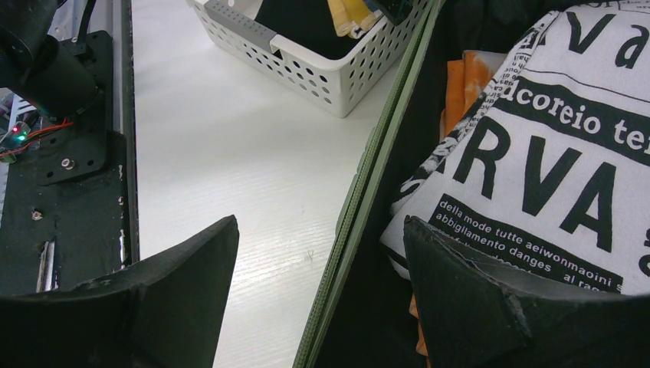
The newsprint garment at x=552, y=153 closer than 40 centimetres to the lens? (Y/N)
Y
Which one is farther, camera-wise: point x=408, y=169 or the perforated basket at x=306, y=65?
perforated basket at x=306, y=65
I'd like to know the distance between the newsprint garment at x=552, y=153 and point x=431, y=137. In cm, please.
7.8
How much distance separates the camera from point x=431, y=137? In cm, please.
25.1
